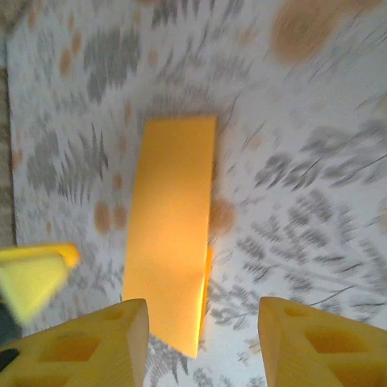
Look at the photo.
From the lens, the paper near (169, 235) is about 275 mm away.
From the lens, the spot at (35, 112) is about 542 mm away.
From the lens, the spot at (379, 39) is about 165 mm away.
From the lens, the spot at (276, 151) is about 211 mm away.
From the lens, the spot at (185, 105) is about 274 mm away.
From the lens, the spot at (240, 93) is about 232 mm away.
